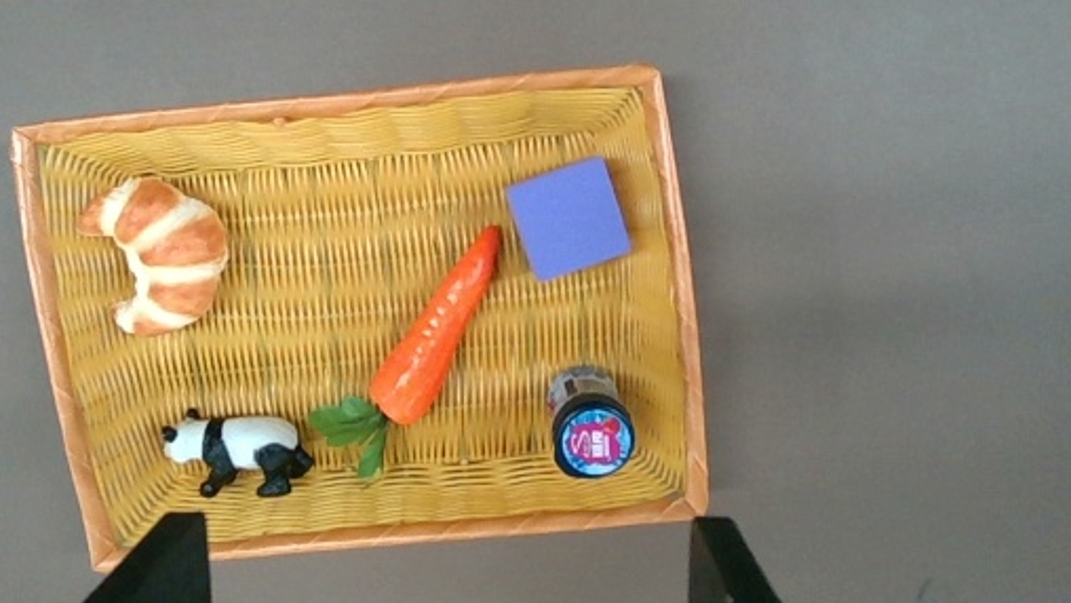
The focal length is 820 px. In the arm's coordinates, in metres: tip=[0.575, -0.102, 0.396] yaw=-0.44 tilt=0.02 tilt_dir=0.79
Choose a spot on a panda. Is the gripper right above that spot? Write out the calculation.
Panda: pixel (251, 441)
Spot straight below the gripper: (482, 307)
Offset right in the image ≈ -0.154 m
Offset up in the image ≈ -0.082 m
Image right, in the arm's axes = (cos(yaw), sin(yaw)) = (cos(-0.44), sin(-0.44)) = (0.905, -0.426)
Image up, in the arm's axes = (-sin(yaw), cos(yaw)) = (0.426, 0.905)
Move = offset right · image right + offset up · image up = -0.154 · (0.905, -0.426) + (-0.082) · (0.426, 0.905) = (-0.174, -0.009) m
Goal = tip + move = (0.575, -0.102) + (-0.174, -0.009) = (0.401, -0.111) m
Distance to move = √((-0.174)² + (-0.009)²) = 0.174 m
Lined up (within 0.02 m)? 0.174 ≥ 0.02, so no
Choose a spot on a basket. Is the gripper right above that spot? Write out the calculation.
Basket: pixel (351, 199)
Spot straight below the gripper: (482, 307)
Offset right in the image ≈ -0.086 m
Offset up in the image ≈ 0.075 m
Image right, in the arm's axes = (cos(yaw), sin(yaw)) = (cos(-0.44), sin(-0.44)) = (0.905, -0.426)
Image up, in the arm's axes = (-sin(yaw), cos(yaw)) = (0.426, 0.905)
Move = offset right · image right + offset up · image up = -0.086 · (0.905, -0.426) + 0.075 · (0.426, 0.905) = (-0.046, 0.105) m
Goal = tip + move = (0.575, -0.102) + (-0.046, 0.105) = (0.529, 0.003) m
Distance to move = √((-0.046)² + 0.105²) = 0.115 m
Lined up (within 0.02 m)? 0.115 ≥ 0.02, so no
